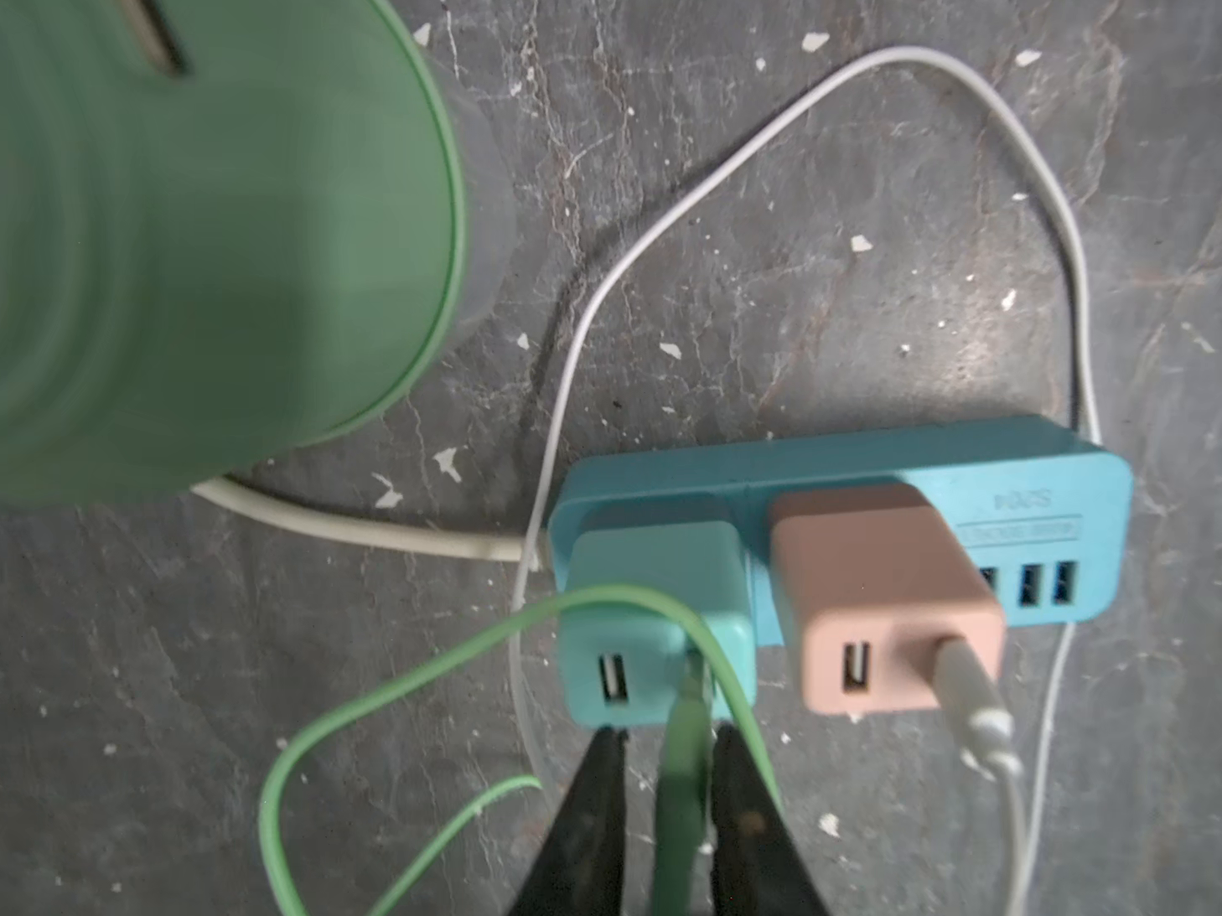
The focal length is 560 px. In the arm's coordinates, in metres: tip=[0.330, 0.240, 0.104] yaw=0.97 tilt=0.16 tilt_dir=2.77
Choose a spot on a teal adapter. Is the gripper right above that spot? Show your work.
Teal adapter: pixel (652, 561)
Spot straight below the gripper: (682, 692)
Offset right in the image ≈ -0.008 m
Offset up in the image ≈ 0.013 m
Image right, in the arm's axes = (cos(yaw), sin(yaw)) = (cos(0.97), sin(0.97)) = (0.565, 0.825)
Image up, in the arm's axes = (-sin(yaw), cos(yaw)) = (-0.825, 0.565)
Move = offset right × image right + offset up × image up = -0.008 × (0.565, 0.825) + 0.013 × (-0.825, 0.565) = (-0.015, 0.001) m
New position = tip + move = (0.330, 0.240) + (-0.015, 0.001) = (0.315, 0.241) m
Length of the move = √((-0.015)² + 0.001²) = 0.015 m
Lined up (within 0.02 m)? 0.015 < 0.02, so yes
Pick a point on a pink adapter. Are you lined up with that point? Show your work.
Pink adapter: pixel (876, 596)
Spot straight below the gripper: (682, 692)
Offset right in the image ≈ 0.038 m
Offset up in the image ≈ 0.015 m
Image right, in the arm's axes = (cos(yaw), sin(yaw)) = (cos(0.97), sin(0.97)) = (0.565, 0.825)
Image up, in the arm's axes = (-sin(yaw), cos(yaw)) = (-0.825, 0.565)
Move = offset right × image right + offset up × image up = 0.038 × (0.565, 0.825) + 0.015 × (-0.825, 0.565) = (0.009, 0.040) m
New position = tip + move = (0.330, 0.240) + (0.009, 0.040) = (0.339, 0.280) m
Length of the move = √(0.009² + 0.040²) = 0.041 m
Lined up (within 0.02 m)? 0.041 ≥ 0.02, so no
